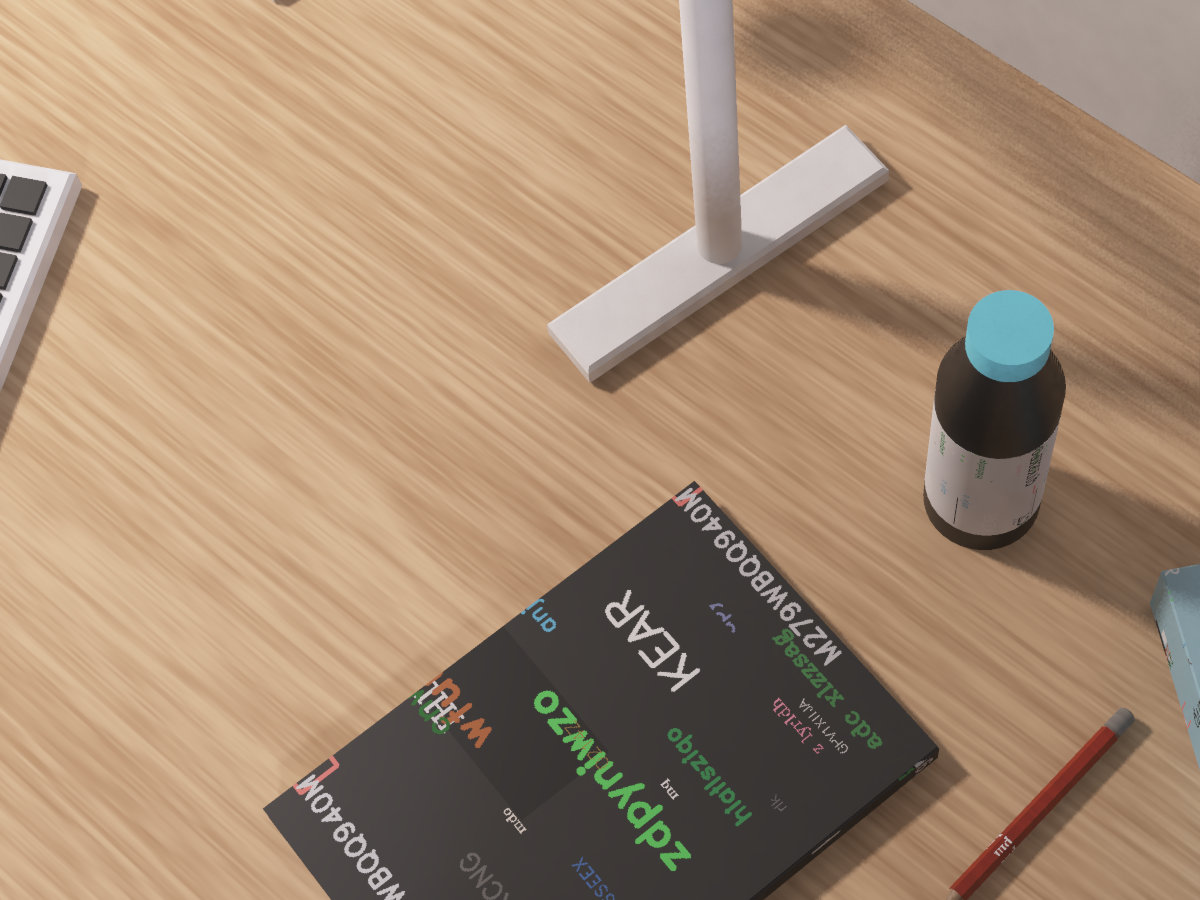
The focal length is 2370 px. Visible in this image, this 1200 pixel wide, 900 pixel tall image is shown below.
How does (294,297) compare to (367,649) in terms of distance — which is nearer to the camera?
(367,649)

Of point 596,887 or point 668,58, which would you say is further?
point 668,58

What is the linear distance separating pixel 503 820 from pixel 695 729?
8.2 centimetres

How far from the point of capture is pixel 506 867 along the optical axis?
0.897 metres

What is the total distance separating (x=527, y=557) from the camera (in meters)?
0.964

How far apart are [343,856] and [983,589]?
0.273 meters

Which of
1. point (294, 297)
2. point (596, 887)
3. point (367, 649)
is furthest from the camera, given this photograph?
point (294, 297)

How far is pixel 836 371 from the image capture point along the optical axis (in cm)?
99.0

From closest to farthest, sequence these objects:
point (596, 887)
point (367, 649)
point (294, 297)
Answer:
point (596, 887)
point (367, 649)
point (294, 297)

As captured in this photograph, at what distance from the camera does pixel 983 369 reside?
0.836m

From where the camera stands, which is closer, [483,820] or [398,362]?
[483,820]

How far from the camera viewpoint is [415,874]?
2.947 feet

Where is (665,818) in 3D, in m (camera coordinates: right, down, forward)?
(0.025, 0.140, 0.900)

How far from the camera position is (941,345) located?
0.992 meters

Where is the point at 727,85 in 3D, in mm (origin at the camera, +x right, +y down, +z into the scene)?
(48, -137, 888)

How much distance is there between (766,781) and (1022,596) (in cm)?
13.0

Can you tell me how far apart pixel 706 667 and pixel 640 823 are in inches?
2.66

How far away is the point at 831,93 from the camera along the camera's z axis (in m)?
1.050

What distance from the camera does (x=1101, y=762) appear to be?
90.9cm

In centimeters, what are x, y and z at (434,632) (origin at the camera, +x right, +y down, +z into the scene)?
(-6.7, 7.3, 95.3)

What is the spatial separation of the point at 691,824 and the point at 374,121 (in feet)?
1.177

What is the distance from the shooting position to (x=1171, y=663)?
0.918 meters

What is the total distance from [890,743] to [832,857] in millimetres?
49
